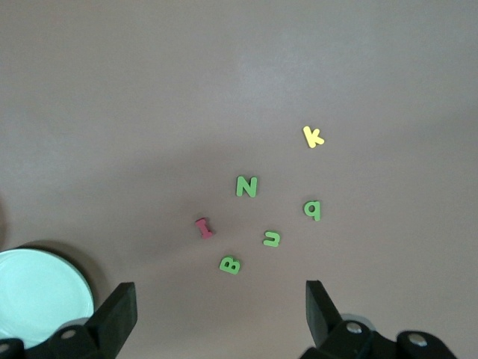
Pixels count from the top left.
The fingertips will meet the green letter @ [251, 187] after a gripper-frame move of 3.0cm to the right, 1.7cm up and 28.4cm forward.
